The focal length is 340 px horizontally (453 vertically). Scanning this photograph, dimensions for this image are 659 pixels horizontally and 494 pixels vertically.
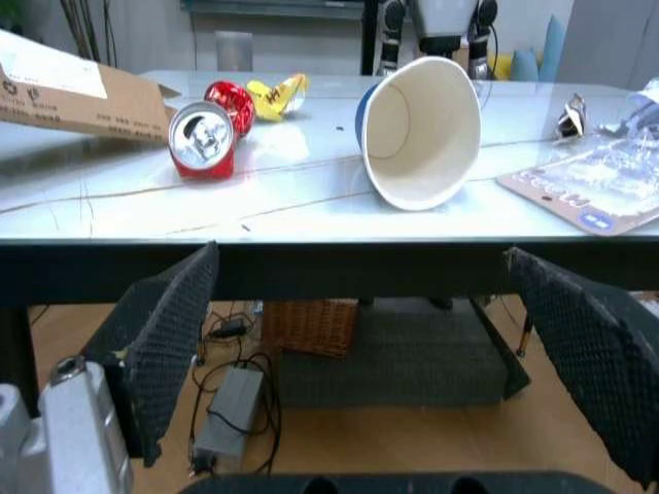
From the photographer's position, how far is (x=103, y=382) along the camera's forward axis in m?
0.06

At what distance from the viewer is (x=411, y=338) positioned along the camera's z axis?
1222 millimetres

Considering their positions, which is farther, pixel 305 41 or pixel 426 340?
pixel 305 41

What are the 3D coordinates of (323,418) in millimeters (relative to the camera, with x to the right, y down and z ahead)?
(-12, 423, 1092)

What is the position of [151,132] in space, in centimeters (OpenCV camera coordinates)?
(-18.4, -9.0, 34.6)

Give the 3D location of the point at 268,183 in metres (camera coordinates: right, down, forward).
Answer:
(-0.053, -0.042, 0.298)

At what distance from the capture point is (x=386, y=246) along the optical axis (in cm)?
23.4

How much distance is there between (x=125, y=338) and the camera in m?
0.07

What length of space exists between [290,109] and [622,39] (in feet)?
5.60

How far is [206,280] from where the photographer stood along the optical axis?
109 mm

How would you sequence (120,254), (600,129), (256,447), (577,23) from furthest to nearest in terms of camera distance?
1. (577,23)
2. (256,447)
3. (600,129)
4. (120,254)

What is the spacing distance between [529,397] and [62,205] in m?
1.40

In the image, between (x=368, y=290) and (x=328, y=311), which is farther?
(x=328, y=311)

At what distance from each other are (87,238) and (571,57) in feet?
7.14

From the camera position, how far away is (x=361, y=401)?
1.12m

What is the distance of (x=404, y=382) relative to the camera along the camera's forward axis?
3.638 ft

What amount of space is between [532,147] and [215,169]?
0.38m

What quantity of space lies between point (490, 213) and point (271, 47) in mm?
2445

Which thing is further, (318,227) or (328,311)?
(328,311)

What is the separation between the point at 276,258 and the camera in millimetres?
232

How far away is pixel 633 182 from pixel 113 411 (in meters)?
0.43

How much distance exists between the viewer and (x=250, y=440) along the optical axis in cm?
102.3

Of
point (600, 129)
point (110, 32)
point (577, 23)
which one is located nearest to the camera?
point (600, 129)
